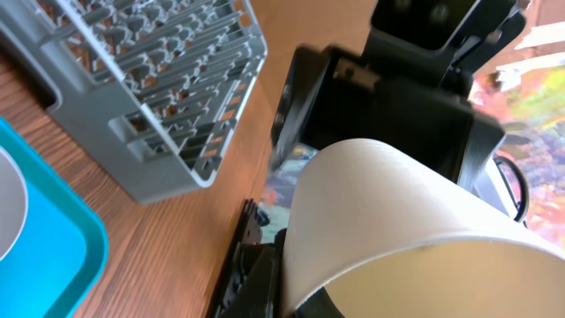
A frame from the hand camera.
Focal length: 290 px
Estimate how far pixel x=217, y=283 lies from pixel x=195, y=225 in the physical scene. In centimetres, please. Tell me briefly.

The distance separating pixel x=195, y=225 and pixel x=217, y=283 is roughly 11.7 cm.

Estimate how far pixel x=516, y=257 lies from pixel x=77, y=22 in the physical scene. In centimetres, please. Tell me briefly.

The distance separating pixel x=77, y=22 and pixel x=516, y=257 is roughly 32.4 cm.

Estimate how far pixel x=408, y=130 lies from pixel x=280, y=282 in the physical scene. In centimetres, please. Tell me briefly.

The distance separating pixel x=280, y=282 and pixel x=408, y=130 is roughly 13.6 cm.

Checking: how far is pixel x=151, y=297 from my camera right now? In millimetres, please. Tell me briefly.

The distance from the camera to pixel x=151, y=297 is 376 mm.

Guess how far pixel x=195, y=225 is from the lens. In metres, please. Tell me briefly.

Looking through the camera, pixel x=195, y=225 is about 0.486 m away.

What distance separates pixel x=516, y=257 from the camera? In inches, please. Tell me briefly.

Pixel x=516, y=257 has a depth from the camera of 3.1 in.

